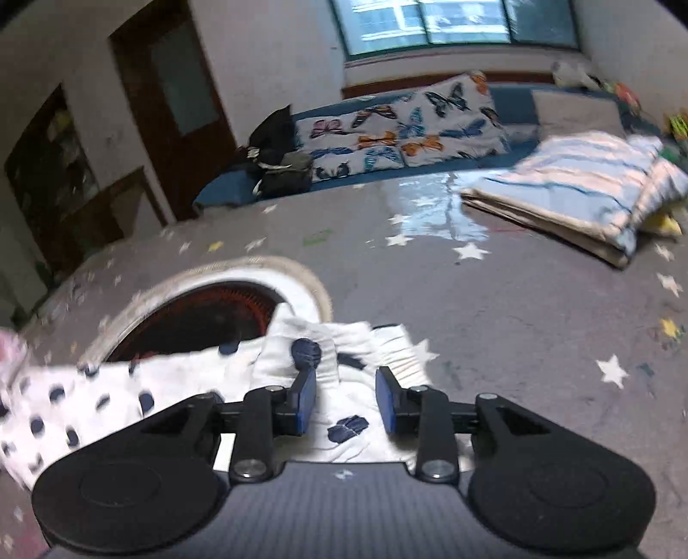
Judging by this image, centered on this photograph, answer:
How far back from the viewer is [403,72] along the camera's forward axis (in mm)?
1862

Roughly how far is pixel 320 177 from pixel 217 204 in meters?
0.541

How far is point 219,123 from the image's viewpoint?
1.881 metres

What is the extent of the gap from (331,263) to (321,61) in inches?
76.23

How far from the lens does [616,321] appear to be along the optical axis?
6.17 inches

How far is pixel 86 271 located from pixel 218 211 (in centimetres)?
86.2

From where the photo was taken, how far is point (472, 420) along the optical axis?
0.273 ft

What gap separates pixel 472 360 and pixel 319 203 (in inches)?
12.44

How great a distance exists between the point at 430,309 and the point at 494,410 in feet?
0.464

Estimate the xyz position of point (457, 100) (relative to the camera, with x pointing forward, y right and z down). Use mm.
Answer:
(1364, 602, -1038)

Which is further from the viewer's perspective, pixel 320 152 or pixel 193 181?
pixel 193 181

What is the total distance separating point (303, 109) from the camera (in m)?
1.785

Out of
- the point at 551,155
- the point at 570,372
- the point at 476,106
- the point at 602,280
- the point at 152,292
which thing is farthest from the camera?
the point at 476,106

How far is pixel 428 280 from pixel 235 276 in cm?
20.0

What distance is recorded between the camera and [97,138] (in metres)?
1.998

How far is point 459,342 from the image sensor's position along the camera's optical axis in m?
0.187

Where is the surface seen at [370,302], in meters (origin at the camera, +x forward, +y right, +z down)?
(0.238, 0.020, 0.003)

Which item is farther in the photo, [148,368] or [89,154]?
[89,154]

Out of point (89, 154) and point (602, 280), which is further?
point (89, 154)

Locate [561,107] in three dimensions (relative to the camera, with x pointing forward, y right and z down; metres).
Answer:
(1.204, 1.194, -1.045)

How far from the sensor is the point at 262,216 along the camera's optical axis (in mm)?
444

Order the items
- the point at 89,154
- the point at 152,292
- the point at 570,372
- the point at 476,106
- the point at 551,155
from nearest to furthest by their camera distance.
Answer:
the point at 570,372 → the point at 551,155 → the point at 152,292 → the point at 476,106 → the point at 89,154

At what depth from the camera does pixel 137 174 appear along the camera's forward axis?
6.918 feet
